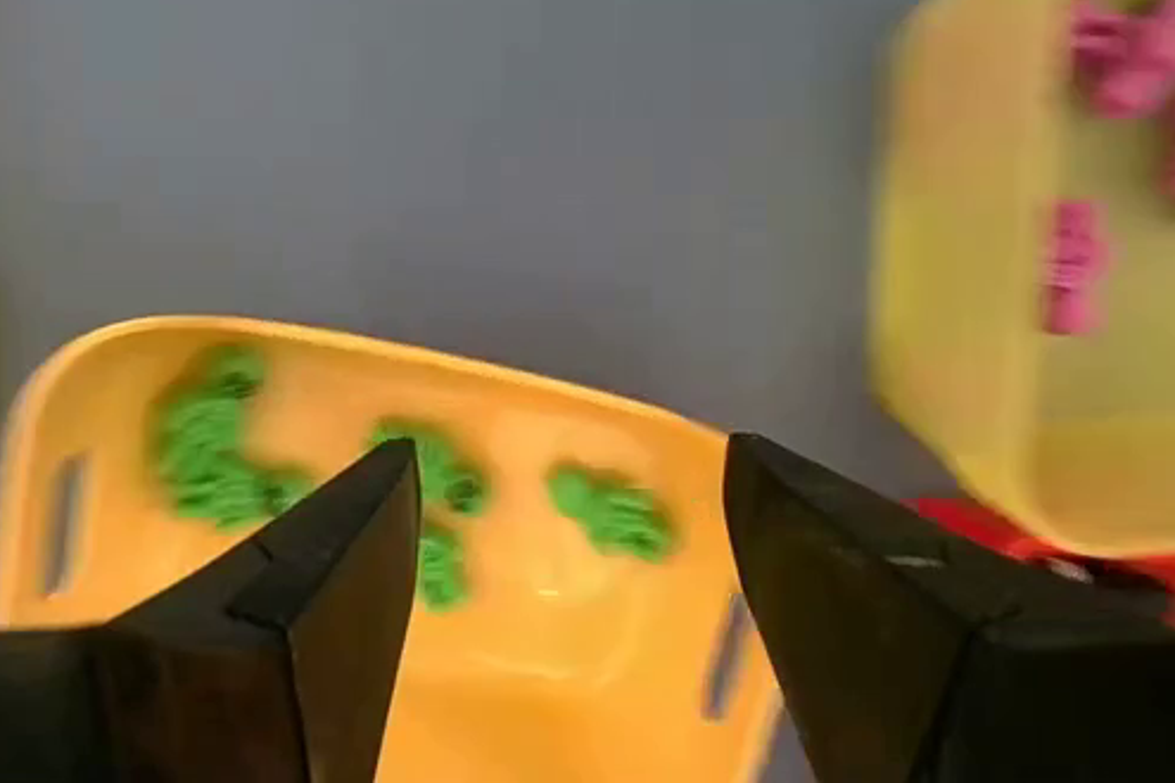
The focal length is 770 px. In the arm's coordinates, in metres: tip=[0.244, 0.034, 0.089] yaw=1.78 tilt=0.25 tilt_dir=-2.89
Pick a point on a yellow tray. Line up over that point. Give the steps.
Yellow tray: at (1095, 430)
Spot straight below the gripper: (543, 387)
Gap right in the picture ≈ 0.149 m
Gap up in the picture ≈ -0.012 m
Picture right, in the arm's axes = (cos(yaw), sin(yaw)) = (cos(1.78), sin(1.78)) = (-0.208, 0.978)
Picture up, in the arm's axes = (-sin(yaw), cos(yaw)) = (-0.978, -0.208)
Move = gap right × picture right + gap up × picture up = 0.149 × (-0.208, 0.978) + (-0.012) × (-0.978, -0.208) = (-0.019, 0.148) m
New position = tip + move = (0.244, 0.034) + (-0.019, 0.148) = (0.225, 0.182) m
Length of the move = √((-0.019)² + 0.148²) = 0.149 m
Lined up already (within 0.02 m)? 0.149 ≥ 0.02, so no
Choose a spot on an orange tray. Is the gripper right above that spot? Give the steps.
Orange tray: at (556, 675)
Spot straight below the gripper: (543, 387)
Gap right in the picture ≈ 0.005 m
Gap up in the picture ≈ -0.080 m
Picture right, in the arm's axes = (cos(yaw), sin(yaw)) = (cos(1.78), sin(1.78)) = (-0.208, 0.978)
Picture up, in the arm's axes = (-sin(yaw), cos(yaw)) = (-0.978, -0.208)
Move = gap right × picture right + gap up × picture up = 0.005 × (-0.208, 0.978) + (-0.080) × (-0.978, -0.208) = (0.077, 0.022) m
New position = tip + move = (0.244, 0.034) + (0.077, 0.022) = (0.321, 0.056) m
Length of the move = √(0.077² + 0.022²) = 0.080 m
Lined up (within 0.02 m)? 0.080 ≥ 0.02, so no
